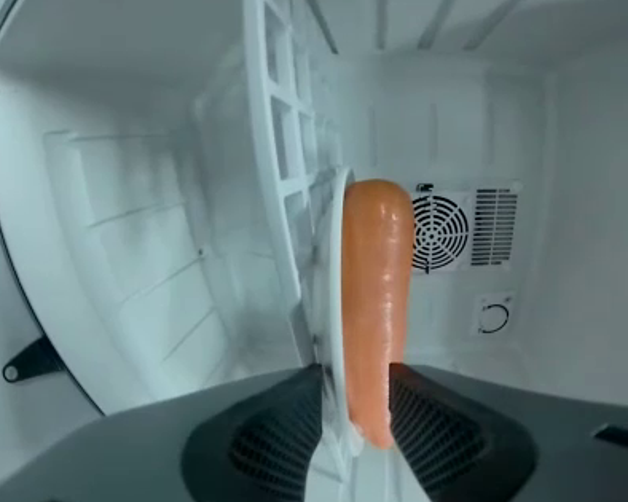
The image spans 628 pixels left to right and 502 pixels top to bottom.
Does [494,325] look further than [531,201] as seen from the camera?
Yes

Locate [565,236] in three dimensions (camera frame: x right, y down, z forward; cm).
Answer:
(24.2, -1.3, 15.9)

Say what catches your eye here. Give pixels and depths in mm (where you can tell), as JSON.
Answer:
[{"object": "white wire shelf", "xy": [279, 155]}, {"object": "food", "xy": [373, 301], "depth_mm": 118}, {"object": "fan grille", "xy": [439, 230], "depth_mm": 227}]

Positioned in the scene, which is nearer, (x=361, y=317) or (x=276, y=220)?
(x=276, y=220)

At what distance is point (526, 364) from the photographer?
0.209 meters

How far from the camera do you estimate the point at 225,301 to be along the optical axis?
0.292 metres

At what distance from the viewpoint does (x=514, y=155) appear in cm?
18.1

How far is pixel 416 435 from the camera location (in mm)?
75

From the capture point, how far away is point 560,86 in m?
0.123

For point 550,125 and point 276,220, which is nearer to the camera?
point 276,220

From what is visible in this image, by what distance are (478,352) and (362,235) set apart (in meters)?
0.281

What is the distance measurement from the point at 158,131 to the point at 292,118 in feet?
0.605

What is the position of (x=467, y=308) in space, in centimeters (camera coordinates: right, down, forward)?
(18.7, 7.3, 25.5)

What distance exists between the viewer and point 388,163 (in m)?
0.217

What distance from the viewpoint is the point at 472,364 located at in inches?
9.83

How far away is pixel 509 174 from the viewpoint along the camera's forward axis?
19.0 centimetres

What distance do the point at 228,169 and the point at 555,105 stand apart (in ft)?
1.106

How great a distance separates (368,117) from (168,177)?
0.674ft
